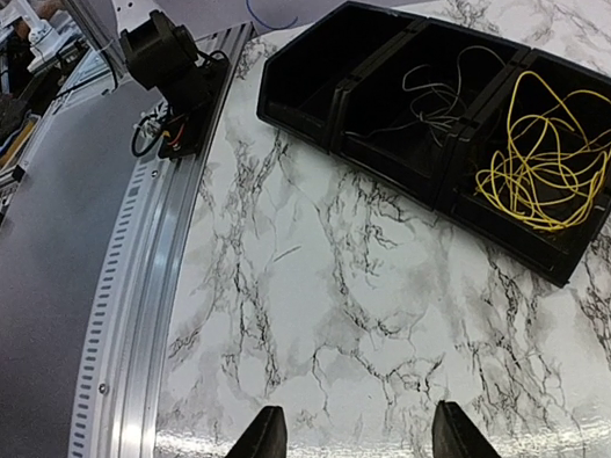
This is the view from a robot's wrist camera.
How far across, left or right, is the black bin at column 303, row 74 from the jaws? Tell me briefly.
From here, 2.4 inches to the left.
How far across, left or right, is the black tray at column 553, row 254 from the jaws? Tell me briefly.
From here, 5.5 inches to the right.
What forward distance along the approach axis separates the fingertips from the black bin at column 303, row 74? Tell me briefly.
Approximately 16.2 inches.
How far forward is the black tray at column 553, row 254, measured from the fingertips along where the gripper points? Tell me briefly.
6.3 inches or so.
What vertical offset, in the gripper frame, lies between the black bin at column 303, row 74 and the gripper's approach axis? Tell me briefly.
About 1.9 inches up.
